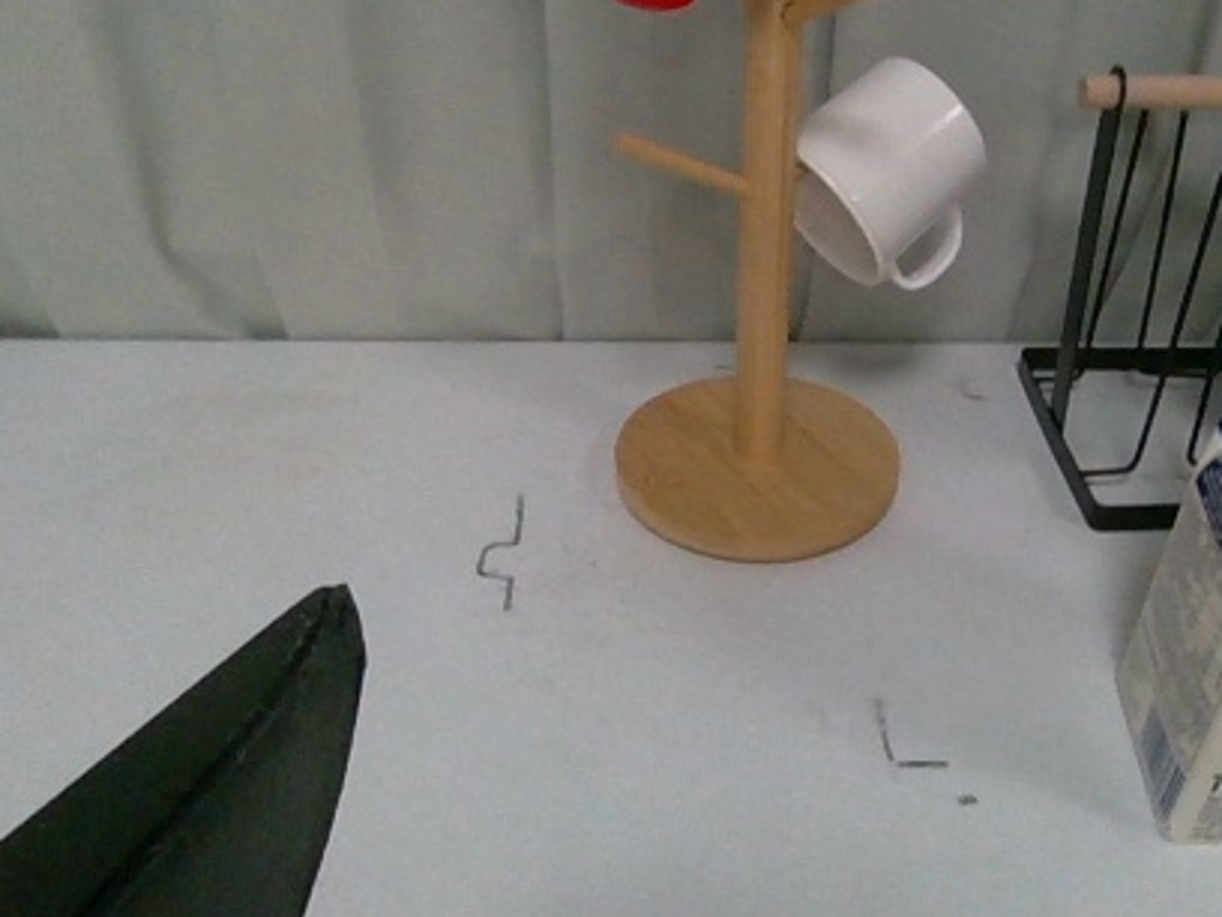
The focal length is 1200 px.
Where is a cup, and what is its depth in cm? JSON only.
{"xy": [888, 151], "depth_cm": 46.7}
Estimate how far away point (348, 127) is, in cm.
54.7
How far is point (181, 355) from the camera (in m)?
0.631
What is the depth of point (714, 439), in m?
0.545
